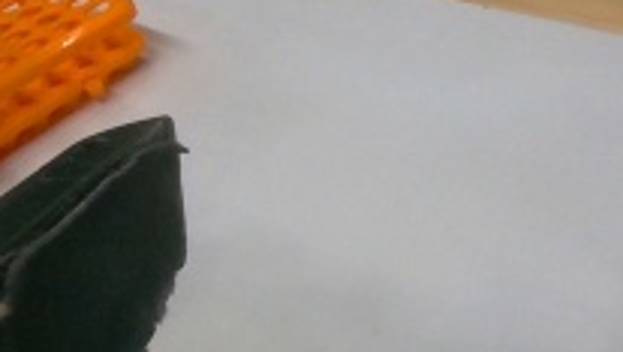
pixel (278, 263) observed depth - 32 centimeters.
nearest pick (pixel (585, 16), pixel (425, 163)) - Pixel (425, 163).
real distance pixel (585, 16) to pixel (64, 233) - 44 centimeters.
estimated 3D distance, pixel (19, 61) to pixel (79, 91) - 4 centimeters.
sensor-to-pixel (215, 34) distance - 49 centimeters.
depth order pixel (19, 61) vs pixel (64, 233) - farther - Pixel (19, 61).
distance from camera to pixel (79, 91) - 44 centimeters.
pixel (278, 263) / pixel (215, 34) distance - 23 centimeters.
